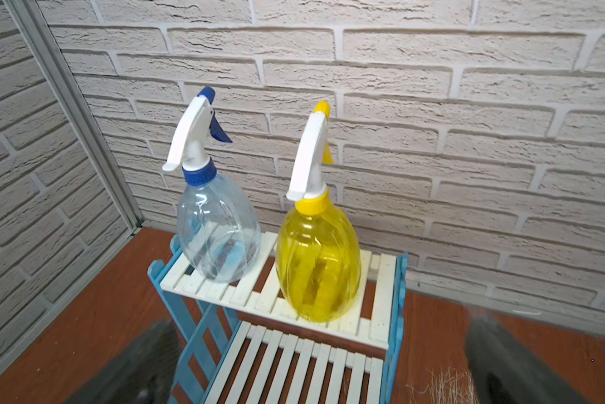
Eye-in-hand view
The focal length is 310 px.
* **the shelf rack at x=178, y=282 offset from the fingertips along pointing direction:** 213 millimeters
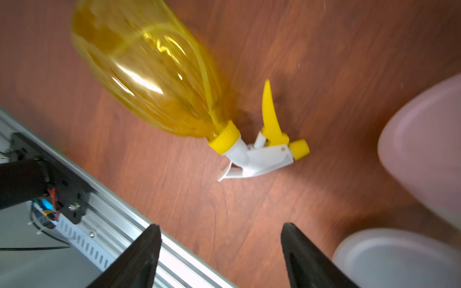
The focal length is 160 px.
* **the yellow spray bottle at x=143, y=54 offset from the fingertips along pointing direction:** 67 millimeters
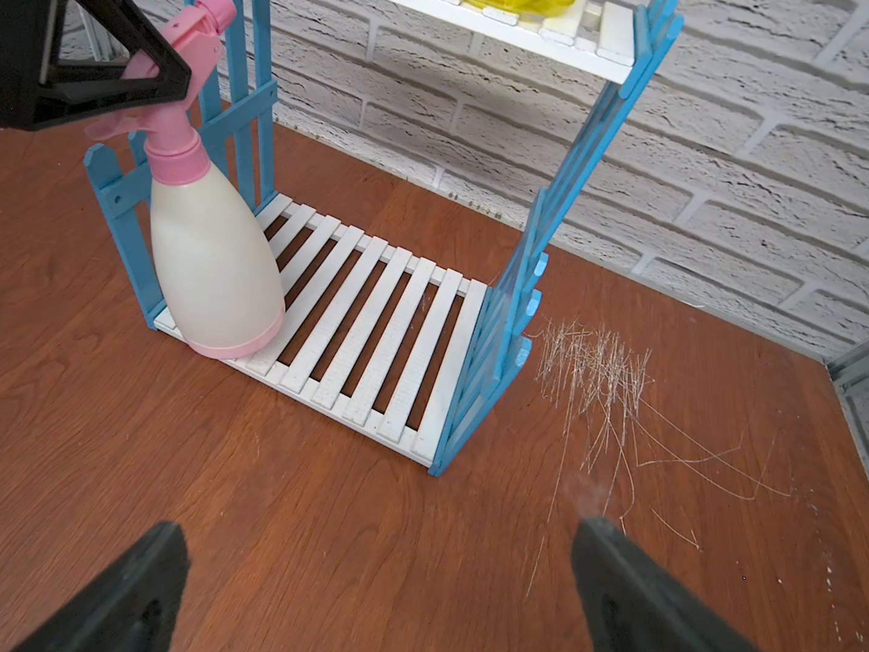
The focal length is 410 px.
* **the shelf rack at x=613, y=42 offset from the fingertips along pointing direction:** 202 millimeters
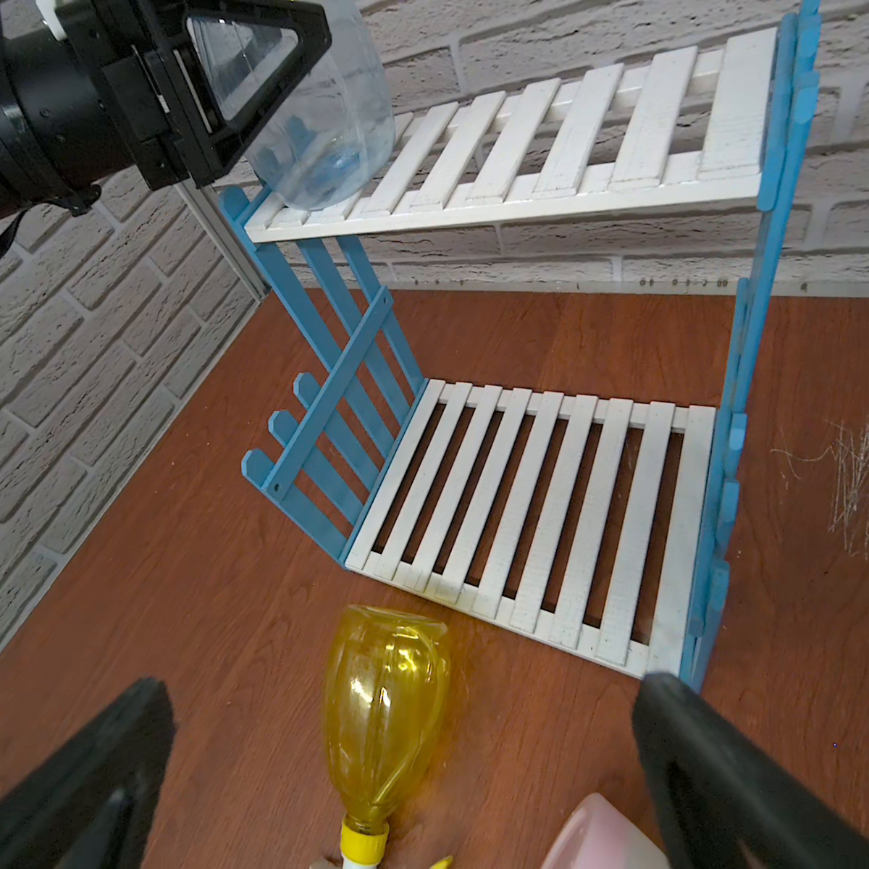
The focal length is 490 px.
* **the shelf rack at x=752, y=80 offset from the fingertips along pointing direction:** 175 millimeters
